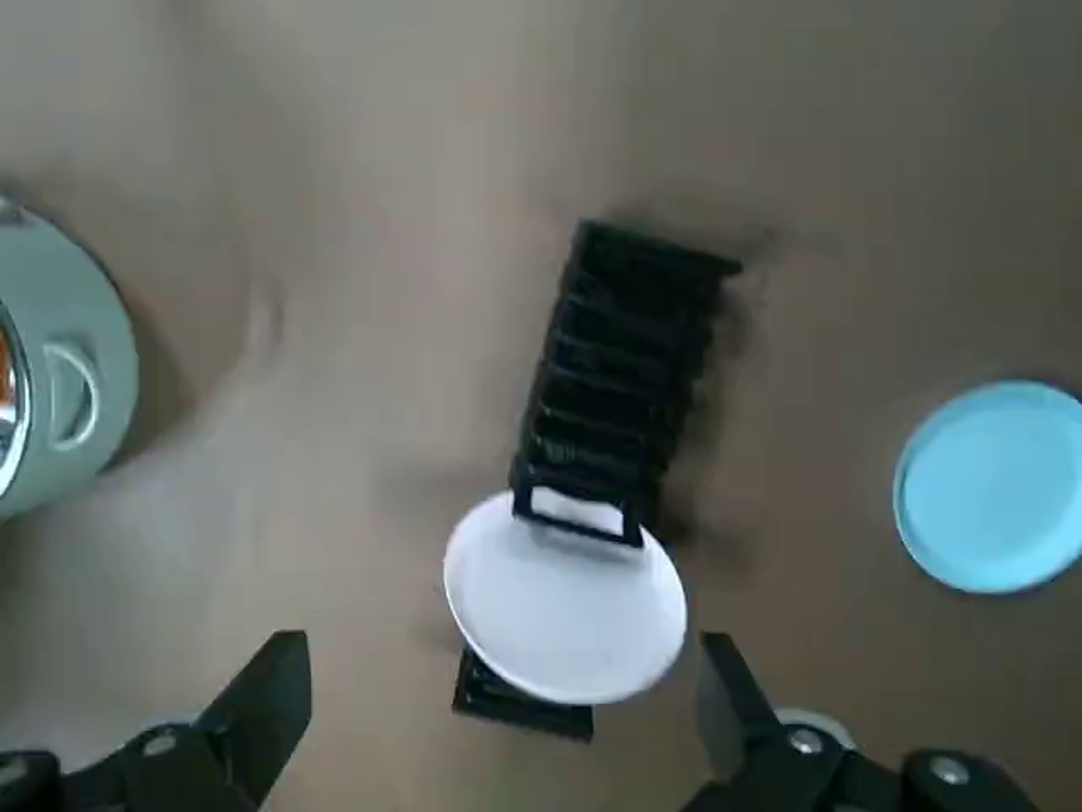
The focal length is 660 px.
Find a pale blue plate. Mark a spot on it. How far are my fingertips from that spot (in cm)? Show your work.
Where the fingertips would meet: at (507, 638), depth ≈ 15.6 cm
Pale blue plate: at (989, 469), depth ≈ 56.4 cm
Forward = object depth − fingertip depth = 56.4 − 15.6 = 40.8 cm
Right of the fingertips ≈ 39.6 cm
Down from the fingertips ≈ -0.2 cm
Straight-line distance = √(forward² + right² + down²) = √(40.8² + 39.6² + (-0.2)²) = 56.9 cm
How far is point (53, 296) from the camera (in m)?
0.453
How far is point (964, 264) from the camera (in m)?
0.533
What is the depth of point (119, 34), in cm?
49.6
